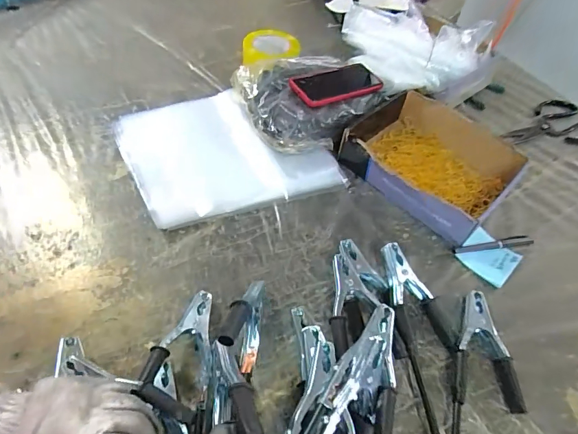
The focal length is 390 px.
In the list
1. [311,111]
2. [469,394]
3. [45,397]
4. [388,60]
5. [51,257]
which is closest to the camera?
[45,397]

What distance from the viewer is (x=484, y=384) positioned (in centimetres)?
47.7

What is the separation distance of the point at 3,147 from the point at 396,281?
0.66 m

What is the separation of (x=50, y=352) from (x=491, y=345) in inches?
21.31

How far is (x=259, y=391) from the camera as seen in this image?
1.477 feet

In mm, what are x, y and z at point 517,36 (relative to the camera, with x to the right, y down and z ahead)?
(673, -531, 1145)

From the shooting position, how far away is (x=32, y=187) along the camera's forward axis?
0.60 m

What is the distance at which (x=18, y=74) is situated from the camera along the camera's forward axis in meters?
0.76

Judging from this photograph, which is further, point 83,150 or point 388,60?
point 388,60

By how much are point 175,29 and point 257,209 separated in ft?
1.80

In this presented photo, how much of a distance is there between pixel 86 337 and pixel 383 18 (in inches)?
30.79

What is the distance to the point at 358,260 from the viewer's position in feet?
1.76

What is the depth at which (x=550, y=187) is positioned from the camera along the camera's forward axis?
0.68m

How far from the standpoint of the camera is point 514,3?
1.16m

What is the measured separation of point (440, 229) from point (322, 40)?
57.0 centimetres

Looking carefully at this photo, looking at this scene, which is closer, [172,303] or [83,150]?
[172,303]

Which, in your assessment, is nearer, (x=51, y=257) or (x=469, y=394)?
(x=469, y=394)

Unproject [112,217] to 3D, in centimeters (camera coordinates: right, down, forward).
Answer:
(-26.5, 0.1, 58.2)

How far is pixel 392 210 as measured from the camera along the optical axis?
2.041 feet

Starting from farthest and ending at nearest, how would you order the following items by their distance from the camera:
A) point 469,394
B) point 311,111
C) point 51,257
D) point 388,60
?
1. point 388,60
2. point 311,111
3. point 51,257
4. point 469,394

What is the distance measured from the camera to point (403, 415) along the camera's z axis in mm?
449

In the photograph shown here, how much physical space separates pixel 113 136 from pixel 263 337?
44.3 centimetres

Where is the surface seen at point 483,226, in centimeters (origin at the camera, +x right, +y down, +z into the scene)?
(30.3, 1.6, 60.5)
